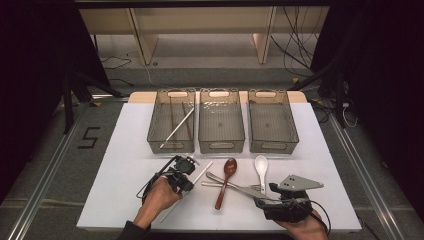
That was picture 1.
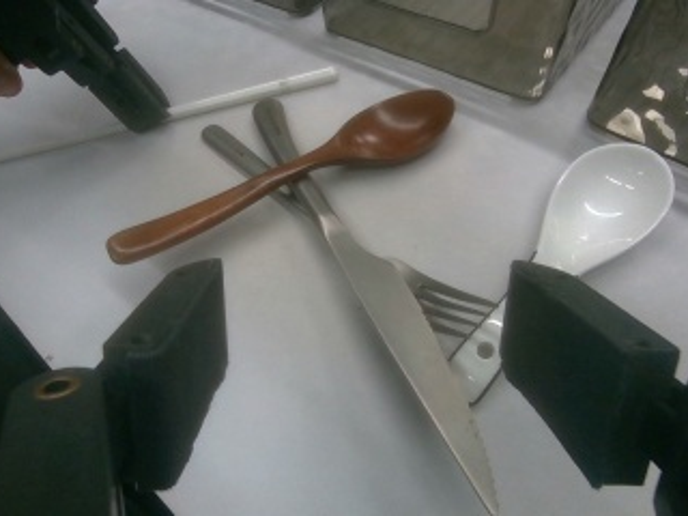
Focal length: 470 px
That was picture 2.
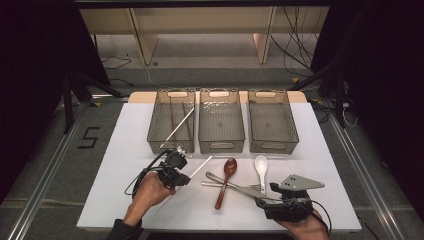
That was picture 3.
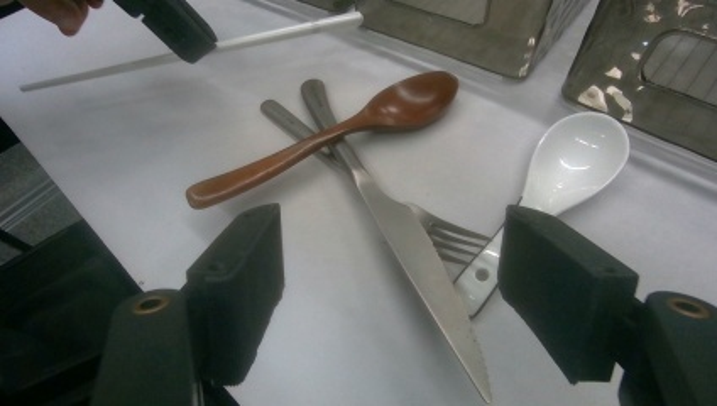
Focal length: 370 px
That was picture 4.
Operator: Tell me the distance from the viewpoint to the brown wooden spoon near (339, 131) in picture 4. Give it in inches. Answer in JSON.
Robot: {"result_in": 8.7}
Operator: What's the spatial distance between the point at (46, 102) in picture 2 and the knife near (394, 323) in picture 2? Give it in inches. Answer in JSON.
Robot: {"result_in": 10.9}
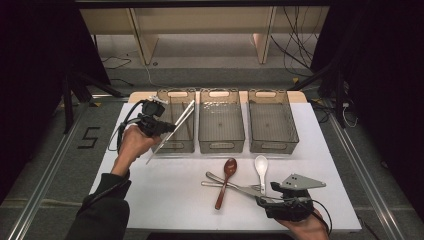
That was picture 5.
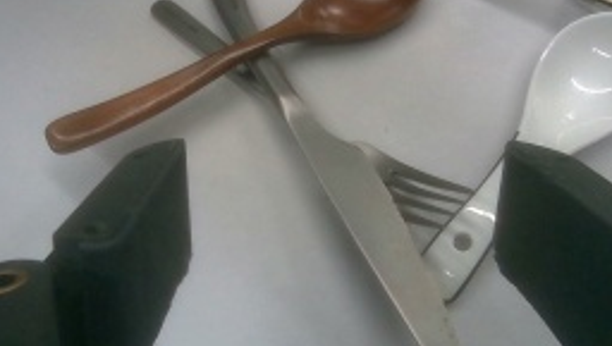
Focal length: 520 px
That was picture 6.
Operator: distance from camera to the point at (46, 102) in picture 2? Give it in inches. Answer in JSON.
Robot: {"result_in": 11.6}
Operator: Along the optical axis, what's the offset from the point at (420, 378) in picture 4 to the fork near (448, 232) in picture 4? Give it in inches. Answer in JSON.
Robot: {"result_in": 1.3}
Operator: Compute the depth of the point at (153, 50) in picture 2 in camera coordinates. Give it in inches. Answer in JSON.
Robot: {"result_in": 12.5}
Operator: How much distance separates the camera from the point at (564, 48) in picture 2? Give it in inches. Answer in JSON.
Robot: {"result_in": 9.5}
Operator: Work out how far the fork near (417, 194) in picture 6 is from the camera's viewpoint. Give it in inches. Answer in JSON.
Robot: {"result_in": 7.7}
